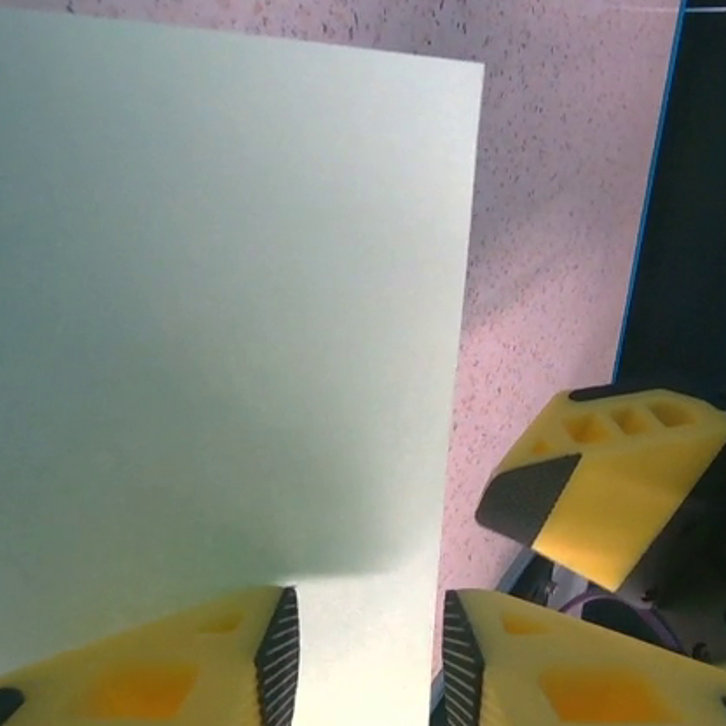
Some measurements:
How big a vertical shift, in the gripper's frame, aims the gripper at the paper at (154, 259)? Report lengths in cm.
Approximately 4.6 centimetres up.
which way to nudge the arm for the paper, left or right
Should be left.
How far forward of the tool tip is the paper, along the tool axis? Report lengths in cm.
1.7 centimetres from the fingertips.
